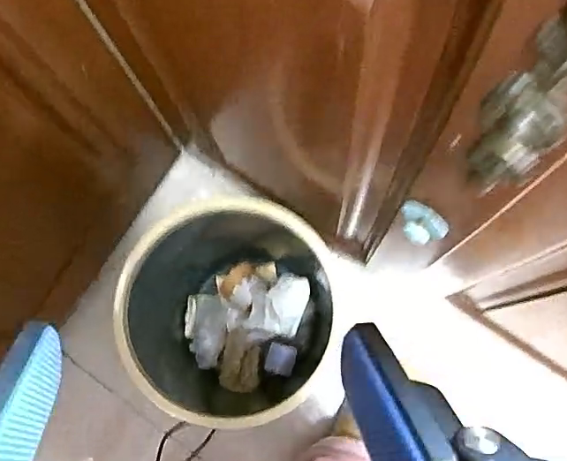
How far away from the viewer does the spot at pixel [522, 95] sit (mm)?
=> 184
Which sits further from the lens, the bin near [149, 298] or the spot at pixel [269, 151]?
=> bin near [149, 298]
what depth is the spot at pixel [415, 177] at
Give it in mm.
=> 333
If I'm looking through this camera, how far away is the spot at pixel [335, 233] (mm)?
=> 656
